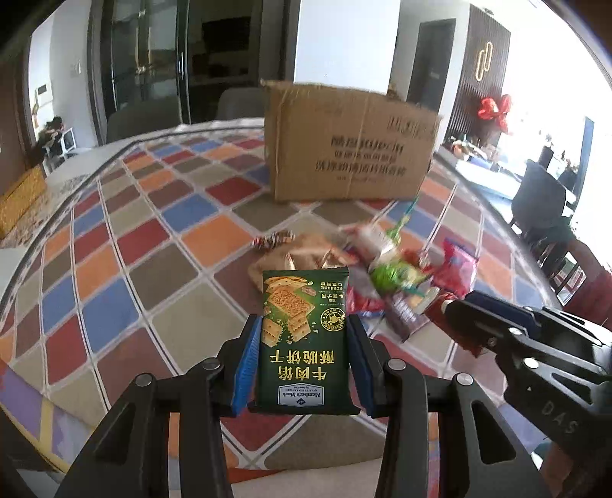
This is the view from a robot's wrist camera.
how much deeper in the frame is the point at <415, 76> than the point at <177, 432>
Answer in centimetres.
Around 221.2cm
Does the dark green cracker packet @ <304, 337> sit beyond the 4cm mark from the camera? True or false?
True
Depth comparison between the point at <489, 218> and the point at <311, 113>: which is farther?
The point at <489, 218>
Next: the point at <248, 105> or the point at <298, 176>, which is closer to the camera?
The point at <298, 176>
